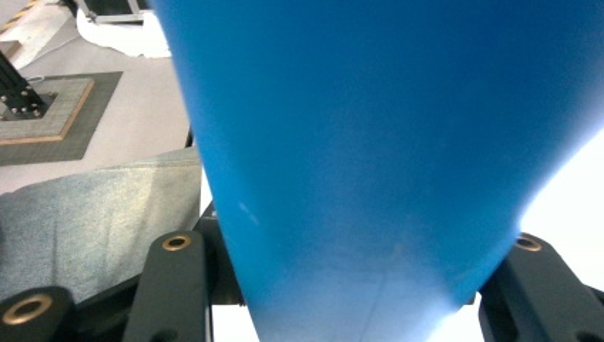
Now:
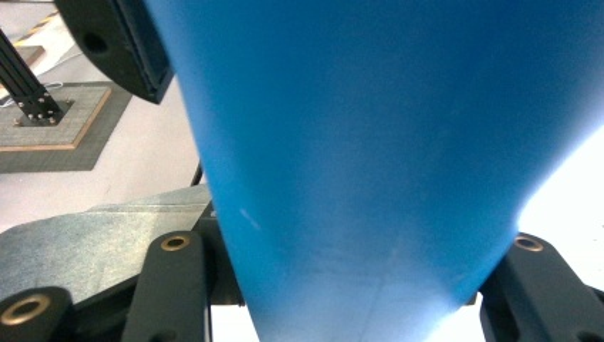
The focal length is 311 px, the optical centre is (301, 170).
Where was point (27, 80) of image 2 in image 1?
[9, 74]
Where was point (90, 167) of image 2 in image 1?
[79, 156]
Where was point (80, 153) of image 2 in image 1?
[68, 143]
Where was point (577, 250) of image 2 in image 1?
hidden
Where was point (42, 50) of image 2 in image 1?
[18, 45]
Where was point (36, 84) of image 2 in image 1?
[18, 78]
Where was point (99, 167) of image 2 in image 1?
[88, 156]
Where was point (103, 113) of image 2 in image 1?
[88, 104]
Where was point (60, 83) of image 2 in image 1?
[41, 77]
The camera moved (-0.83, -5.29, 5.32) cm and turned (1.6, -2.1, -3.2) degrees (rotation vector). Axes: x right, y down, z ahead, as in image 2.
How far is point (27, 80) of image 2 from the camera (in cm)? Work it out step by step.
Same point in image 1: (9, 74)
Lens distortion: small
Corrected for the turn = (9, 74) rotated by (-1.6, 2.1, 3.2) degrees = (37, 71)
Shift in x = 37 − 27 = 10 px
Pixels from centre = 37 − 301 = -264 px
Depth = (focal length × move right − pixels from centre × move ahead) / shift = (311 × (-0.83) − (-264) × 5.32) / 10 = (-258.13 − (-1404.48)) / 10 = 1146.35 / 10 = 114.6 cm
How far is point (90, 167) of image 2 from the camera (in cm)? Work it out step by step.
Same point in image 1: (79, 156)
Lens distortion: small
Corrected for the turn = (79, 156) rotated by (-1.6, 2.1, 3.2) degrees = (97, 153)
Shift in y = 153 − 167 = -14 px
Pixels from centre = 153 − 170 = -17 px
Depth = (focal length × move down − pixels from centre × move ahead) / shift = (311 × (-5.29) − (-17) × 5.32) / (-14) = (-1645.19 − (-90.44)) / (-14) = -1554.75 / (-14) = 111.1 cm
